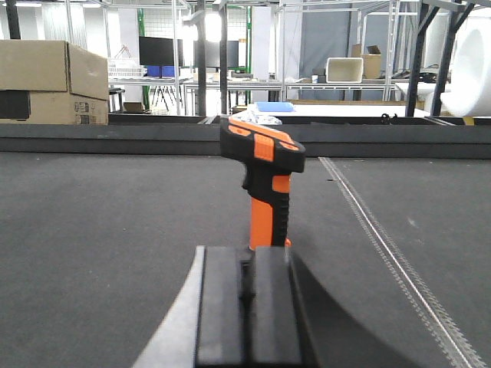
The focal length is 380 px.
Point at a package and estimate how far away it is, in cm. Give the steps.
Location: (54, 82)
Edges: (54, 41), (54, 123)
Apparent size = 123 - 41 = 82 px
Actual size ≈ 21.4 cm
Depth = focal length * actual size / apparent size = 380 * 21.4 / 82 = 99.2 cm
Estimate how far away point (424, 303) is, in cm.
40.1
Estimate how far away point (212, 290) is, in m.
0.10
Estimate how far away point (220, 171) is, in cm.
86.3
